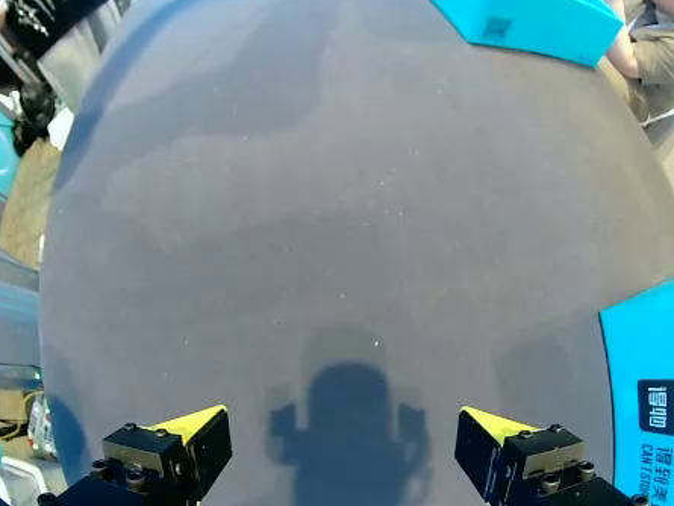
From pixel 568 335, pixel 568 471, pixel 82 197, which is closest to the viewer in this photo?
pixel 568 471

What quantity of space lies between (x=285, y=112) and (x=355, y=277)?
0.204 m

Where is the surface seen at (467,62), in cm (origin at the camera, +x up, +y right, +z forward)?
(27.2, 17.6, 36.2)

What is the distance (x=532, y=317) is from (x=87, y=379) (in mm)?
458

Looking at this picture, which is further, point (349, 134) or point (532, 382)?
point (349, 134)

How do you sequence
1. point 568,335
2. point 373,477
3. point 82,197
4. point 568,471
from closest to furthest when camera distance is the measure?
point 568,471 < point 373,477 < point 568,335 < point 82,197

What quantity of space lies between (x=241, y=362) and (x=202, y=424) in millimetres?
172

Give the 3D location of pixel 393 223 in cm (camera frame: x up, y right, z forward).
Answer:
(2.7, 5.0, 28.5)

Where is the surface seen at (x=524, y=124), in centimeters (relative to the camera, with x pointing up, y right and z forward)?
(16.8, 22.9, 32.6)

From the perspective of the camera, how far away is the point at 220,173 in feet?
1.013

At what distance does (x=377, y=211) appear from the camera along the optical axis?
0.289 metres

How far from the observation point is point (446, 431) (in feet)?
0.738

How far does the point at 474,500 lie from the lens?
20.1cm

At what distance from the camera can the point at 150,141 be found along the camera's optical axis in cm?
33.2

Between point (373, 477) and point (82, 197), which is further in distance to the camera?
point (82, 197)

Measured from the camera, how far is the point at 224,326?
10.21 inches

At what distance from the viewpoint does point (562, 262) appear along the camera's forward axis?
26.9 centimetres

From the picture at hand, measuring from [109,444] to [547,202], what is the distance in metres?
0.389

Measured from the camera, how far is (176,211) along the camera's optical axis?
0.975 ft

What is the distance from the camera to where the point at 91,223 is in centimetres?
30.1

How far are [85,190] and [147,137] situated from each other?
10.9 cm

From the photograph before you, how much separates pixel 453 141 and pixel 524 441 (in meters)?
0.312
